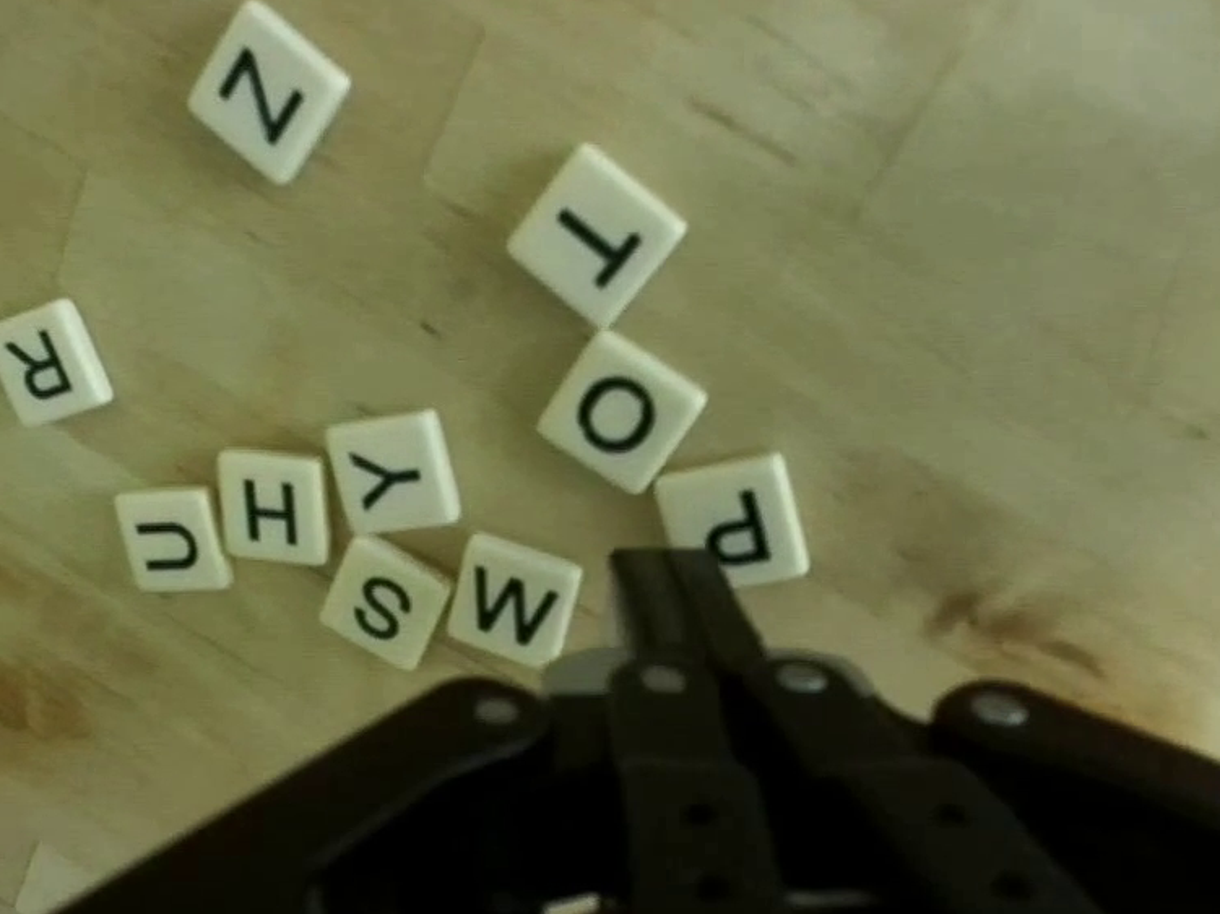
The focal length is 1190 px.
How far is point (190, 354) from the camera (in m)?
0.198
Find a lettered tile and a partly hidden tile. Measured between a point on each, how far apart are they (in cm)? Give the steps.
Lettered tile: pixel (270, 88), depth ≈ 17.1 cm
Partly hidden tile: pixel (725, 502), depth ≈ 17.4 cm
Difference in the image plane ≈ 8.9 cm
Depth difference = 17.4 − 17.1 = 0.3 cm
Total distance = √(difference in the image plane² + depth difference²) = √(8.9² + 0.3²) = 8.9 cm
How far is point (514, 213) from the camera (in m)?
0.171
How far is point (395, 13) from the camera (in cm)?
16.6
